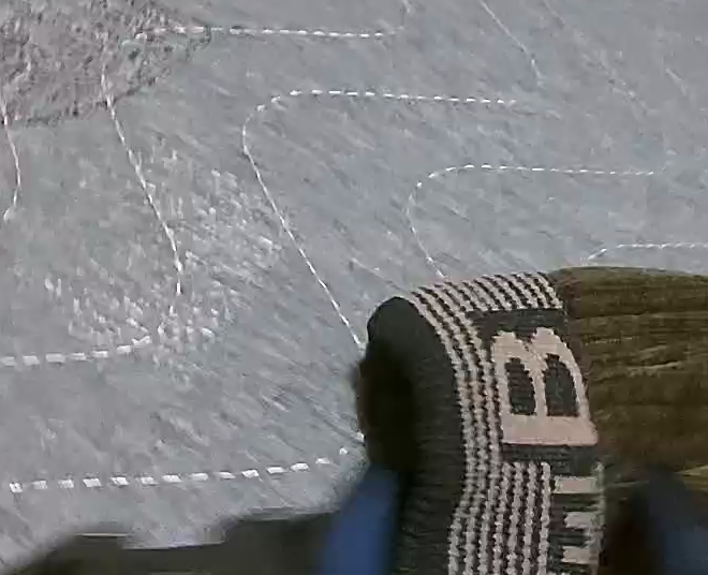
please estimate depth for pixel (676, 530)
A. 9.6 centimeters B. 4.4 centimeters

A.

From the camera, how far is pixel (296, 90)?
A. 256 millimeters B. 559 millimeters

A.

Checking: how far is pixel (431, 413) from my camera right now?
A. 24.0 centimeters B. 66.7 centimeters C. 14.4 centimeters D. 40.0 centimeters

C.

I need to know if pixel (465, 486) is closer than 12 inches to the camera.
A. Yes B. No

A.

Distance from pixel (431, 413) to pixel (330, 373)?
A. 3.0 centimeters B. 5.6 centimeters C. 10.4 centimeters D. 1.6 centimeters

B.

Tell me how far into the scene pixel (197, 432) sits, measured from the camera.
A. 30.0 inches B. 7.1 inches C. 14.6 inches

B.

